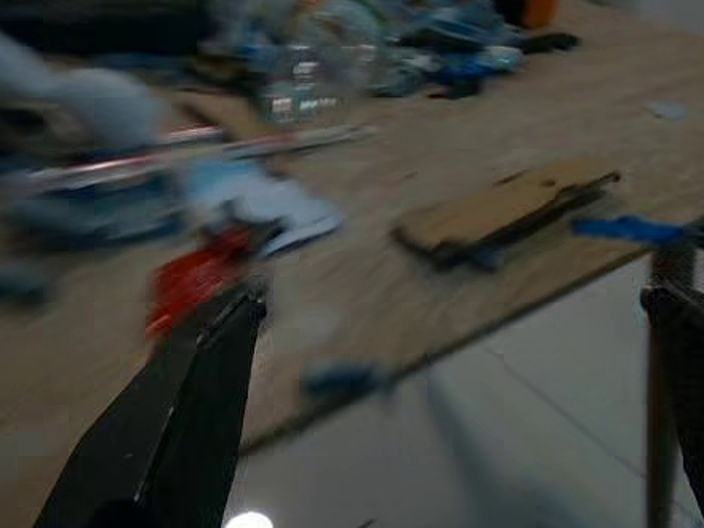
Query: depth from camera for the flat cardboard strip at (x=506, y=208)
Roughly is fine.
Result: 34 centimeters
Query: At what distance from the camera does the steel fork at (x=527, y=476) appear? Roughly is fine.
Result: Not in frame
